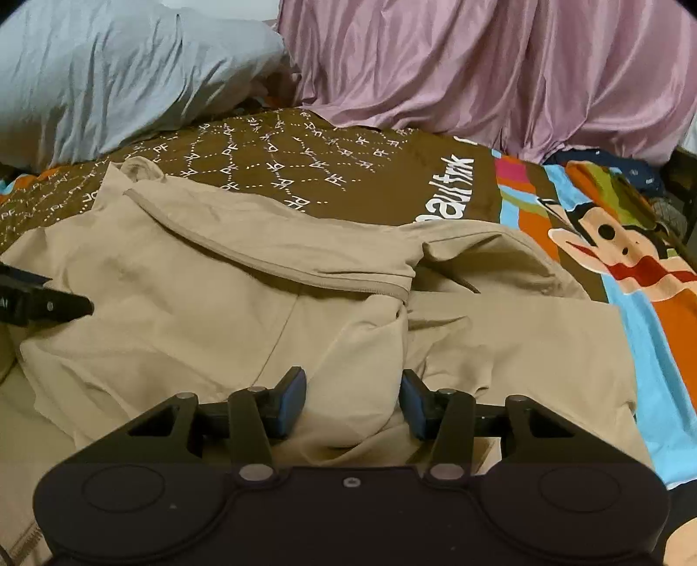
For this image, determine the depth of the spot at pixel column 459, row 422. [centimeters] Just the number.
7.6
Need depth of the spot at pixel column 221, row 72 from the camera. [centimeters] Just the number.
60.5
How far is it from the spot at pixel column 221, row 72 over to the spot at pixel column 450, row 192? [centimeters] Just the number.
62.9
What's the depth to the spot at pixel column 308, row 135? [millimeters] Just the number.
619
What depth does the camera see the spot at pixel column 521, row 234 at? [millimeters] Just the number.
217
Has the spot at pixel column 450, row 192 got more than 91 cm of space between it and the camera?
No.
